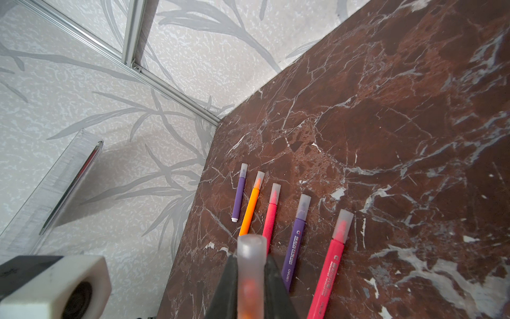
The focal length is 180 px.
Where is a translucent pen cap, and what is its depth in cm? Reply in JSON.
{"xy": [344, 221], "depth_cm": 22.1}
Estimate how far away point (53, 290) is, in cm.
7.6
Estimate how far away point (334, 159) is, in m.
0.28
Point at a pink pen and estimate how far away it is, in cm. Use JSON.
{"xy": [330, 268], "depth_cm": 21.0}
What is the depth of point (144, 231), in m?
0.61
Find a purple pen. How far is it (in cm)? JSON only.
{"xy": [238, 201], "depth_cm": 41.8}
